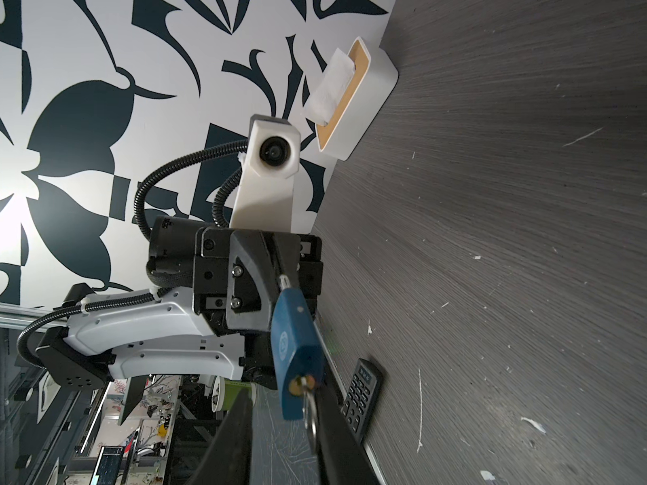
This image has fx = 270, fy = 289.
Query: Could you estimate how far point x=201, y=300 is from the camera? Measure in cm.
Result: 19.5 centimeters
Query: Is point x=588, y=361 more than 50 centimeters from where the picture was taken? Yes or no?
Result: No
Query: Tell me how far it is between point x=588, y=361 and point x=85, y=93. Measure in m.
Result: 0.772 meters
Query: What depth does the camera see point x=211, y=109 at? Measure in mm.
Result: 565 millimeters
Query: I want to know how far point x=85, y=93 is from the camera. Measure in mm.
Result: 469 millimeters
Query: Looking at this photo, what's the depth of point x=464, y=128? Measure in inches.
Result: 13.8 inches
